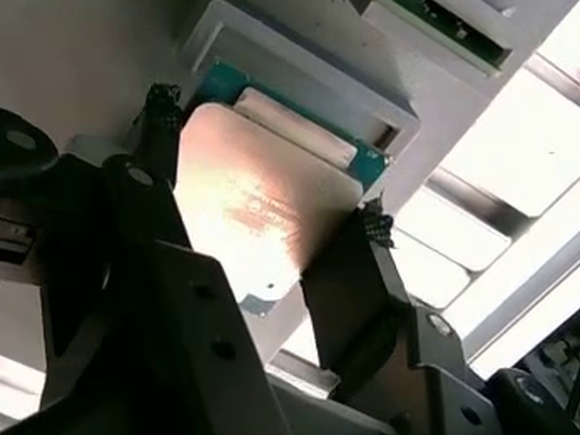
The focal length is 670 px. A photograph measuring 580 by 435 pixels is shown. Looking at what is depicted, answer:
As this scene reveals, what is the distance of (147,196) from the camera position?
104 mm

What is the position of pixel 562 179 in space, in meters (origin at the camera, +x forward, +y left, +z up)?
(0.197, -0.076, 0.011)

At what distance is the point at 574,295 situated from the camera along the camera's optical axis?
220 millimetres

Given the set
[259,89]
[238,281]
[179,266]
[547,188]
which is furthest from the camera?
[547,188]

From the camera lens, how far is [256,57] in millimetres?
151

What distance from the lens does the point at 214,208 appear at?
0.476 feet

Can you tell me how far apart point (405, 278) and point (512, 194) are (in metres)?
0.040

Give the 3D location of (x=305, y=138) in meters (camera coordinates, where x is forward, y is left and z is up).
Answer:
(0.141, -0.003, 0.017)

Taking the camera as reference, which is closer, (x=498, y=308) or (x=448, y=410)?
(x=448, y=410)

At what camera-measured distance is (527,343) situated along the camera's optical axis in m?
0.229

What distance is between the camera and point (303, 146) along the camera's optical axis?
0.142 m

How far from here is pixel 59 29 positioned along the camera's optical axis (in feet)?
0.503

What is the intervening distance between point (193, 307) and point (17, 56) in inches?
4.11

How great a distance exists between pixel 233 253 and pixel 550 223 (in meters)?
0.104

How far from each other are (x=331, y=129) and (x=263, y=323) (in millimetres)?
83

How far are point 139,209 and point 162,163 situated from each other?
0.022m

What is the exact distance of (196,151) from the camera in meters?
0.137

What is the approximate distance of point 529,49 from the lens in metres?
0.169

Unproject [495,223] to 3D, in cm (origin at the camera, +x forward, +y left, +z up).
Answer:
(20.5, -6.0, -0.2)

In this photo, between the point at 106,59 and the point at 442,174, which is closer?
the point at 106,59

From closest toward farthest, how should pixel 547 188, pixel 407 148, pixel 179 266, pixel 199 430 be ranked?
pixel 199 430 → pixel 179 266 → pixel 407 148 → pixel 547 188

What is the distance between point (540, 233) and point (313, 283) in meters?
0.086

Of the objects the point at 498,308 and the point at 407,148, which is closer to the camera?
the point at 407,148
